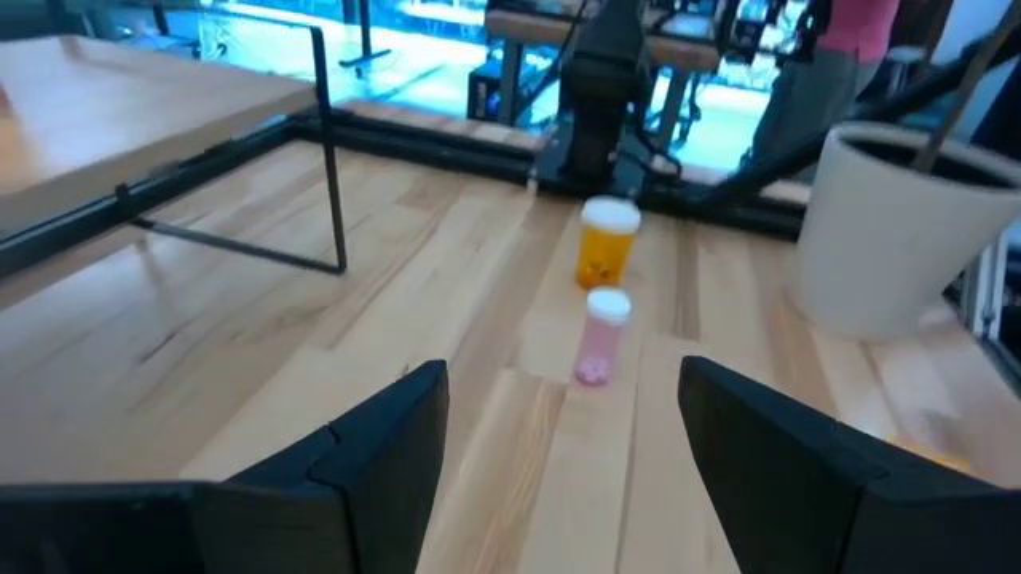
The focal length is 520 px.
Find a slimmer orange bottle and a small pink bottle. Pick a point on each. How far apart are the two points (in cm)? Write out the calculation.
Slimmer orange bottle: at (611, 216), depth ≈ 40.3 cm
Small pink bottle: at (608, 300), depth ≈ 31.4 cm
Gap across the image ≈ 6.7 cm
Depth gap = 40.3 - 31.4 = 8.9 cm
Total distance = √(gap across the image² + depth gap²) = √(6.7² + 8.9²) = 11.1 cm
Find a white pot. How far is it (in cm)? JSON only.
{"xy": [902, 224], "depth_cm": 35.2}
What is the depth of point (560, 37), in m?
1.72
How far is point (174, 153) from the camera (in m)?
0.24
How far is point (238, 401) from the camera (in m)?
0.30
